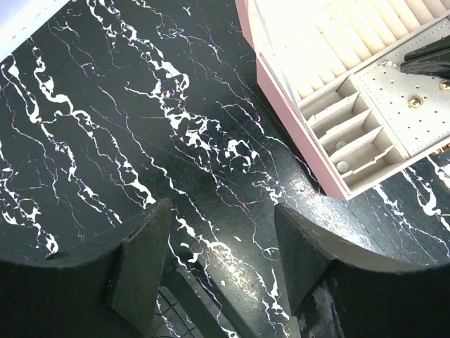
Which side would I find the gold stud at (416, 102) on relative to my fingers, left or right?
right

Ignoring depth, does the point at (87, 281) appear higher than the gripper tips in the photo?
no

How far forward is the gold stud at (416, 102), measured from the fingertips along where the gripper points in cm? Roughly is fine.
13 cm

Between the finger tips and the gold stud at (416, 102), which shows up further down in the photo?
the finger tips

